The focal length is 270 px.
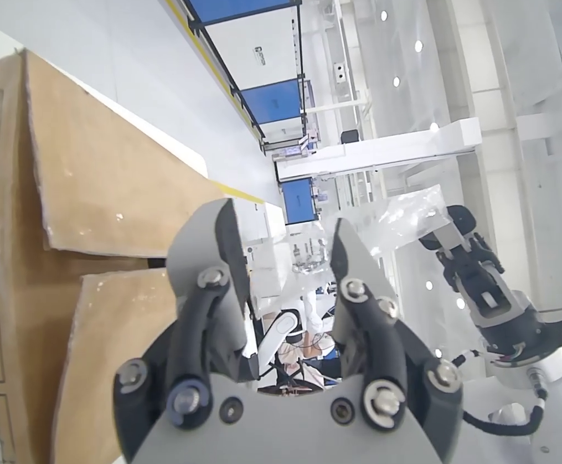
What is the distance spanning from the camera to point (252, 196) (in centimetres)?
437.8

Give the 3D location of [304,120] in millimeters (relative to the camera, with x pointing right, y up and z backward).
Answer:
(482, 2250, -5241)

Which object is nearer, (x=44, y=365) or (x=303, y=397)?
(x=303, y=397)

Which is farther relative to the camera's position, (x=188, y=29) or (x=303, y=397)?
(x=188, y=29)

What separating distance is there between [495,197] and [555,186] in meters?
0.946

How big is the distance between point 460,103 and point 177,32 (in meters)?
5.566

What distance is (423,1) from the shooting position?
4.909 meters

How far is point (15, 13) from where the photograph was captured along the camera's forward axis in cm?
83.4

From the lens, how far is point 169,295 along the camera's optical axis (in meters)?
0.202

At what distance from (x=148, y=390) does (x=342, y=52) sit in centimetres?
743.4

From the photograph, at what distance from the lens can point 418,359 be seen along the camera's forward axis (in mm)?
72

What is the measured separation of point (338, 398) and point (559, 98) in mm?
6180

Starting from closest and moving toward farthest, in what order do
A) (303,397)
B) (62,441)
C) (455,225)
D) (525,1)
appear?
(303,397)
(62,441)
(455,225)
(525,1)

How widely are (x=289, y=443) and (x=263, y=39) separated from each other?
3.712 m

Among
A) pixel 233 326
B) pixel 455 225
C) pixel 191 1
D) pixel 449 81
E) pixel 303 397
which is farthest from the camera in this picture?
pixel 449 81

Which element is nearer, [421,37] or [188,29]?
[188,29]

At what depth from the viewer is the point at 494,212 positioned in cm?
493.8

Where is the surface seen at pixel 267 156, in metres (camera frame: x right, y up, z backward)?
(-0.322, 1.806, -6.270)

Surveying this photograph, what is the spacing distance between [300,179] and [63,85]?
693.8cm

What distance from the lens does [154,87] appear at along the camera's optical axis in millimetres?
1784

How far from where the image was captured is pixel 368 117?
6592 millimetres

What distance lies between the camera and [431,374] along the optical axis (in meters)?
0.067

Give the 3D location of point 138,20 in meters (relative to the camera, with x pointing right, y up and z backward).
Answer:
(-0.946, 1.393, -1.648)
